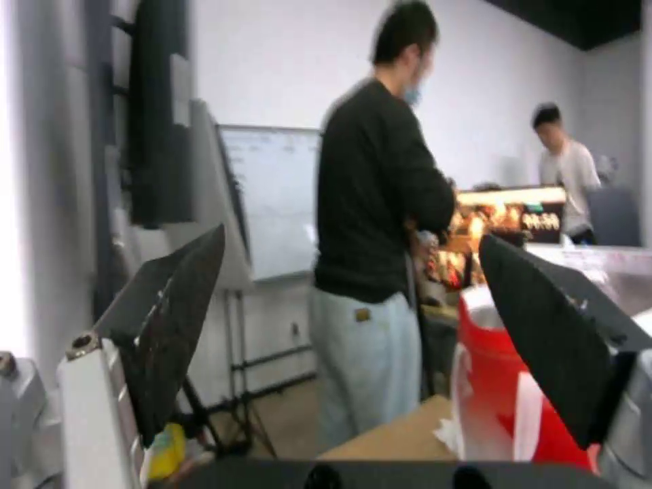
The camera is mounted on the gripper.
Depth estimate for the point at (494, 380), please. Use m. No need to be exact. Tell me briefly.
Somewhere near 0.4 m.

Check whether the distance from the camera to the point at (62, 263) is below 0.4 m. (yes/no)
no

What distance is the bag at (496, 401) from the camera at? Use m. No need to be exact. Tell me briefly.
The camera is 0.4 m from the bag at (496, 401).

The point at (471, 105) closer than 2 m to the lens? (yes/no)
no

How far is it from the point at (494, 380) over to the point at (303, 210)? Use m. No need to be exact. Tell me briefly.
About 2.4 m, straight-line.

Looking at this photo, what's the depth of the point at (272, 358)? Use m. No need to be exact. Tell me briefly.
2.8 m, roughly.

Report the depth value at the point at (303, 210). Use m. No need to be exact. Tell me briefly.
The depth is 2.8 m.

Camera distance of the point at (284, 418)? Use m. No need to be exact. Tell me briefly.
That's 2.5 m.

